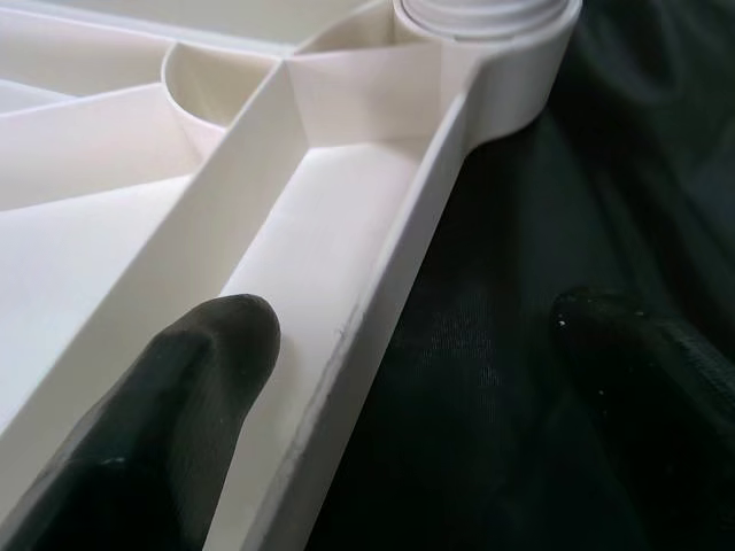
So how far away from us is the spot at x=291, y=289 in this picture? Tell me briefly. -> The distance between the lens and the spot at x=291, y=289 is 14.2cm.
How far is the corner socket at pixel x=488, y=35 from me, looking through this camera? Tell me briefly. -> From where the picture was taken, the corner socket at pixel x=488, y=35 is about 14.2cm away.
Distance of the spot at x=467, y=381 from the lens? Tell me briefly. -> Seen from the camera, the spot at x=467, y=381 lies at a depth of 11.9cm.
